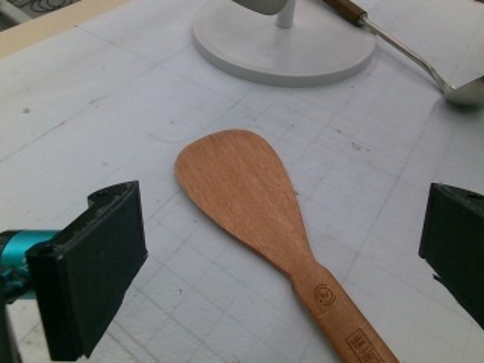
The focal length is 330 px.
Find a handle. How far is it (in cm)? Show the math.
Pixel: (359, 345)
Opposite edges: (325, 333), (357, 308)
Span in the image = √((357 - 325)² + (333 - 308)²) = 41 px
True span ≈ 2.3 cm
Depth = focal length · true span / span in the image = 330 · 2.3 / 41 = 18.5 cm
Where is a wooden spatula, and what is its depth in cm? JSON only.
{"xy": [232, 177], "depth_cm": 23.7}
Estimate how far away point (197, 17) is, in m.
0.372
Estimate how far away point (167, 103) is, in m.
0.296
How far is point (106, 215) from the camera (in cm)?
7.3
